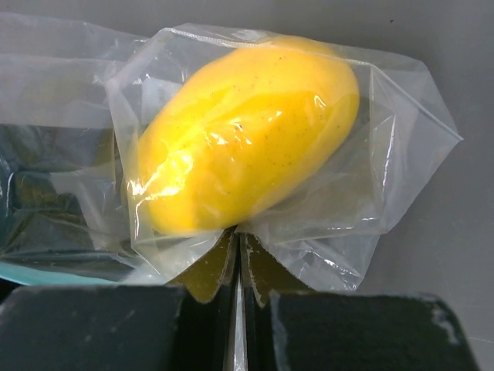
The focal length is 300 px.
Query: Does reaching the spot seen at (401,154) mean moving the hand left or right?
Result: Right.
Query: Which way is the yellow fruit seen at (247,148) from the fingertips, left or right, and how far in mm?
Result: 4mm right.
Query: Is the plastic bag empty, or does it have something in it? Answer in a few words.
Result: It has something in it.
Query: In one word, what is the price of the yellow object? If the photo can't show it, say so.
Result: Unknown
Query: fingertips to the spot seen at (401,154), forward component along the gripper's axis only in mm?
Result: 9mm.
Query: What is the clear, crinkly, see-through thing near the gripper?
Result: It is a clear plastic bag.
